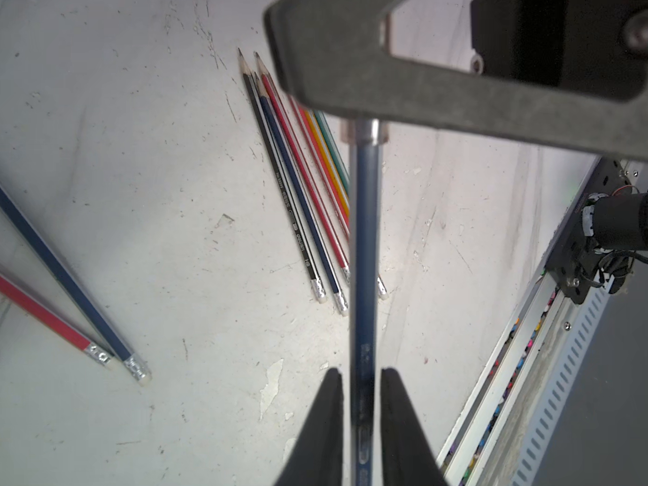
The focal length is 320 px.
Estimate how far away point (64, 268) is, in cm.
18.3
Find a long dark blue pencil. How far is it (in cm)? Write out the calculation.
Location: (259, 86)
Edge pixels: (255, 75), (345, 313)
Apparent size = sqrt((345 - 255)^2 + (313 - 75)^2) = 254 px
True size: about 18.6 cm
Distance from the camera = focal length * true size / apparent size = 320 * 18.6 / 254 = 23.4 cm
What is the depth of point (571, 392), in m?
0.38
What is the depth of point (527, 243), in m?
0.36
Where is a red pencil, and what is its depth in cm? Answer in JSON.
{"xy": [88, 344], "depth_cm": 18.5}
